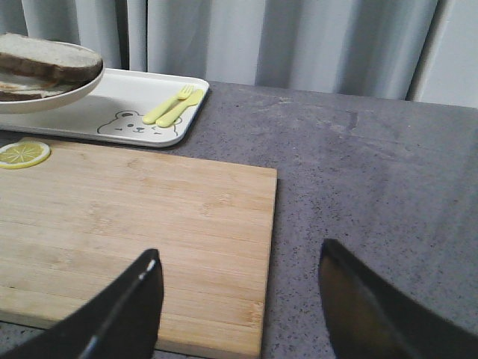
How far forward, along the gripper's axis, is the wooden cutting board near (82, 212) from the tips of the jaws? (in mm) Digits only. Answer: 220
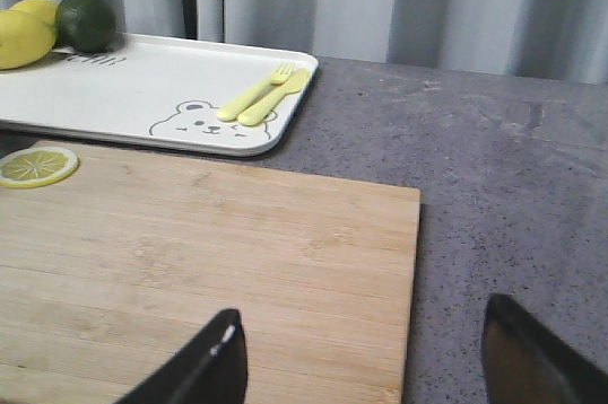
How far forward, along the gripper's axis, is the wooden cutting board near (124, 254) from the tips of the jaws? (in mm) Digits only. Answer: 221
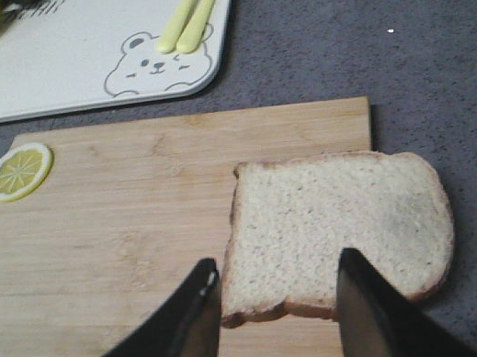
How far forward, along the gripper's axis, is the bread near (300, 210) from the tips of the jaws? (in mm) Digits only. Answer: 163
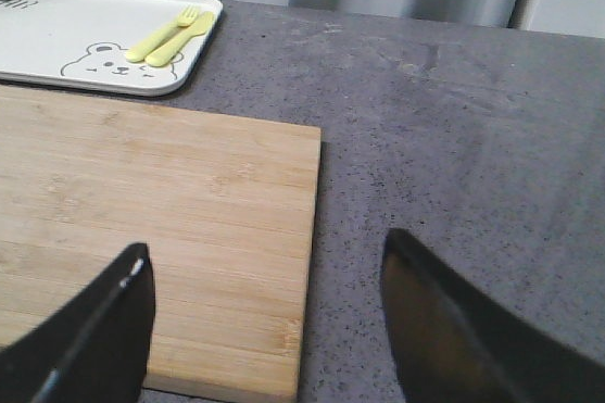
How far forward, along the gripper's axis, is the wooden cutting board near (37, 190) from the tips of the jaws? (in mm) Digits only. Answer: 221
